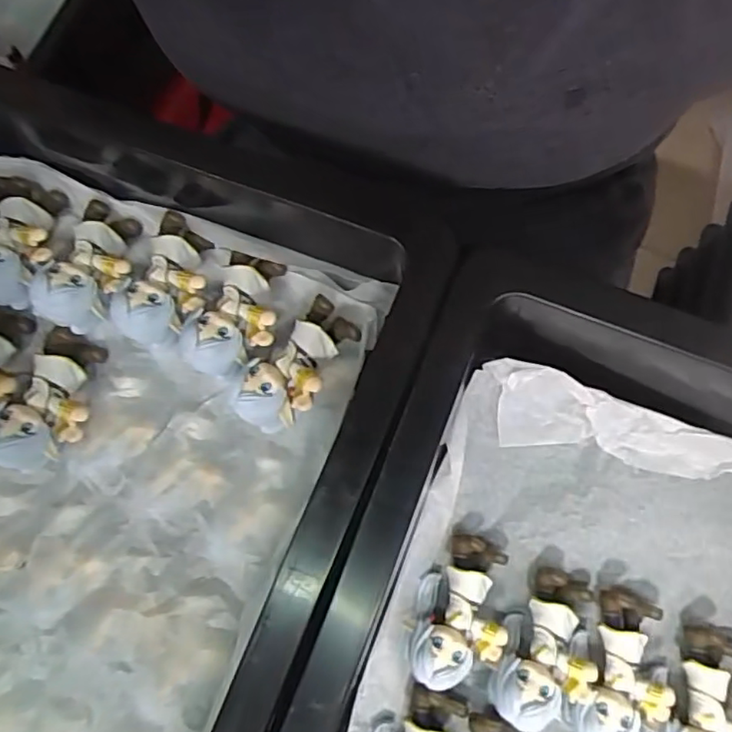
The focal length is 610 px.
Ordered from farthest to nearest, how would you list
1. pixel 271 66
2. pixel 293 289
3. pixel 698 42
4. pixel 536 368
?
pixel 293 289 > pixel 536 368 > pixel 271 66 > pixel 698 42

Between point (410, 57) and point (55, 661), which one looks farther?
point (55, 661)

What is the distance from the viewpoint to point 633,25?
19.3cm

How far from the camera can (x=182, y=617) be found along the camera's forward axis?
0.882 feet

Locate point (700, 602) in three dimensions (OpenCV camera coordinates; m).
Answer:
(0.154, 0.109, 0.273)

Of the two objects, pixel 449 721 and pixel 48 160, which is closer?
pixel 449 721

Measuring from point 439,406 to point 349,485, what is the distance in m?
0.043

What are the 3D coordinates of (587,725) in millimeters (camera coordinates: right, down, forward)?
(91, 147, 248)

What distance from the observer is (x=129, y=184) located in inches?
12.14

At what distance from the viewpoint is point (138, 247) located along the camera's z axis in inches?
12.23

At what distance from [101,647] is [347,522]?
0.433ft

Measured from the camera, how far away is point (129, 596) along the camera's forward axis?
0.893 feet

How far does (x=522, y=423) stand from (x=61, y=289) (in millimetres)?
213

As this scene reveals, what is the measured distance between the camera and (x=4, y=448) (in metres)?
0.265

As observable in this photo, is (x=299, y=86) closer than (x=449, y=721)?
Yes

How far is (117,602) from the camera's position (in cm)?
27.2

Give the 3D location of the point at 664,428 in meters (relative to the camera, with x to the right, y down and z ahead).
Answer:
(0.133, 0.028, 0.262)

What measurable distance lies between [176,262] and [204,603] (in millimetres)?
152

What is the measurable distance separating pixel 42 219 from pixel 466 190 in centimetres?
20.5

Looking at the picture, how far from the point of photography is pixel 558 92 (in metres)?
0.208

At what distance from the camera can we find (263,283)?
0.939 feet

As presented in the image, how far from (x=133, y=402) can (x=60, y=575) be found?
0.259 feet

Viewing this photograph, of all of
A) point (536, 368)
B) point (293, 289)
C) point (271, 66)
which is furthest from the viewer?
point (293, 289)
